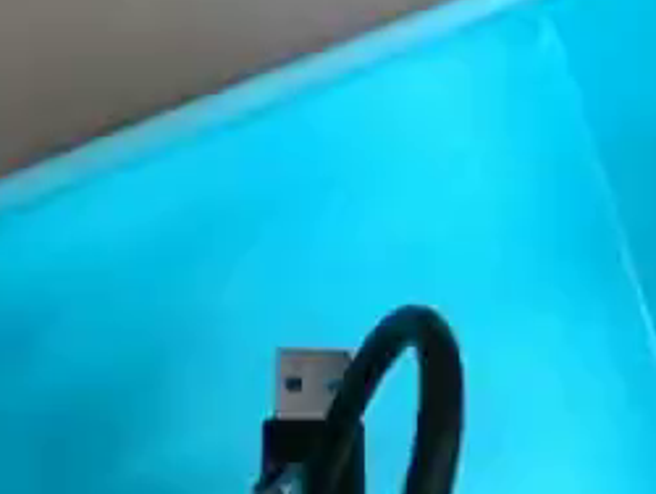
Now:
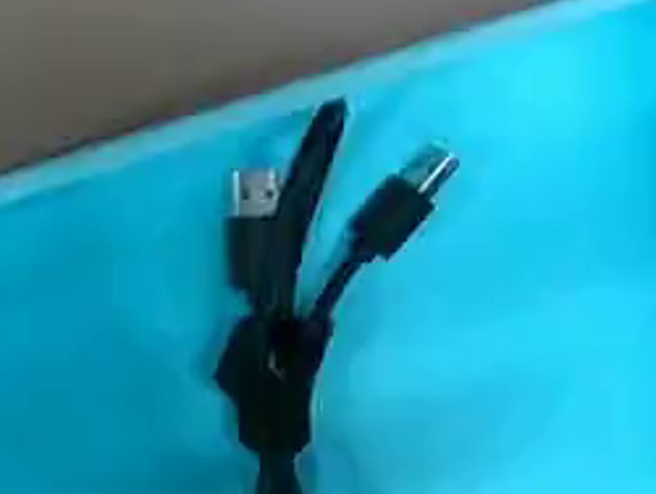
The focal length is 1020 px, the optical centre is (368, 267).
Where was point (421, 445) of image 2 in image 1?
hidden
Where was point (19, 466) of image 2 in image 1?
out of view
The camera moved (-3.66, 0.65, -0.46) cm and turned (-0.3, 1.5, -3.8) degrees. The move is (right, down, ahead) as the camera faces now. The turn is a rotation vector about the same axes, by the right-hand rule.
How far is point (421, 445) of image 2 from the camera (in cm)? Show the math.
In image 1: hidden, so can't triangulate
Depth by eye ≈ 28.4 cm
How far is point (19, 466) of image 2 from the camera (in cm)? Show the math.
In image 1: out of view, so can't triangulate
Depth by eye ≈ 27.5 cm
